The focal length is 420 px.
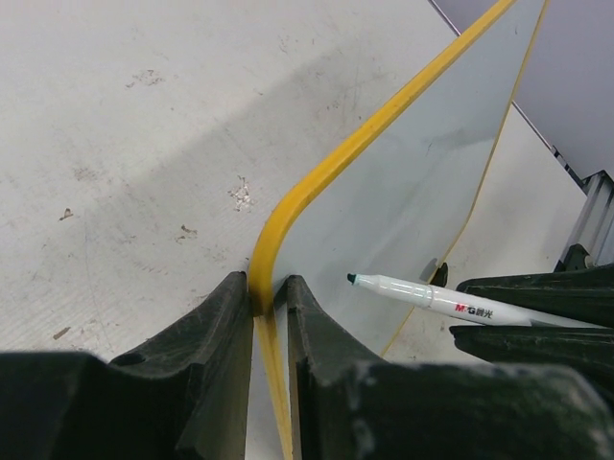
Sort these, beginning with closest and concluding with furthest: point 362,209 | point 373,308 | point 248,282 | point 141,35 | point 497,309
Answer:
point 248,282 → point 497,309 → point 362,209 → point 373,308 → point 141,35

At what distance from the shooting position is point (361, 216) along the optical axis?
18.0cm

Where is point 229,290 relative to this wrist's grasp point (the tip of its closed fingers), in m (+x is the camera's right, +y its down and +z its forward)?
(-0.008, -0.001, -0.029)

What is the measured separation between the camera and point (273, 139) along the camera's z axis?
0.440 meters

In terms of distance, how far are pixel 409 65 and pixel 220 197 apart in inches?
14.76

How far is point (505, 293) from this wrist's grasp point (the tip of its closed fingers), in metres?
0.091

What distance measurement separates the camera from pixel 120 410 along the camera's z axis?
0.040 metres

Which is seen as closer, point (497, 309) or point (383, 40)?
point (497, 309)

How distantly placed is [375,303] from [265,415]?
0.150 meters

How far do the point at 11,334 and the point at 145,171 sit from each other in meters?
0.164

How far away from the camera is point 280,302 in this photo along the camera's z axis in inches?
5.51

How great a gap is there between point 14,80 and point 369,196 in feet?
1.076

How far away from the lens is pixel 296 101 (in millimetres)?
475

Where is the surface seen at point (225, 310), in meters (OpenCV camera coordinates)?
(-0.020, 0.020, 0.102)

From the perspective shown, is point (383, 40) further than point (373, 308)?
Yes

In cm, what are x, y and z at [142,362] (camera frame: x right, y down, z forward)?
(-2.8, 2.3, 6.9)

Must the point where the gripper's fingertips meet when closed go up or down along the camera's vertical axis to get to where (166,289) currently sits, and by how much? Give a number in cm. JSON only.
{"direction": "down", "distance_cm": 3.0}

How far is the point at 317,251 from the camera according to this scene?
6.04 inches

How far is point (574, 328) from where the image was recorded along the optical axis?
15.5 cm

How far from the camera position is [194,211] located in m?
0.369

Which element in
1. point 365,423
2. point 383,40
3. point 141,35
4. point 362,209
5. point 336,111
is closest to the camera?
point 365,423

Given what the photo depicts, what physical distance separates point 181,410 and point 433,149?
21.3cm

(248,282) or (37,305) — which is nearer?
(248,282)

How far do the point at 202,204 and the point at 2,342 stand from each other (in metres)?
0.185

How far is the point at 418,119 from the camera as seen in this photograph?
0.194m

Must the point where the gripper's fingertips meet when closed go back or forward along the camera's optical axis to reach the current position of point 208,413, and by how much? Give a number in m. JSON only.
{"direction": "back", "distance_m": 0.083}

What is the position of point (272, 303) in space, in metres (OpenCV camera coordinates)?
(-0.011, 0.024, 0.137)
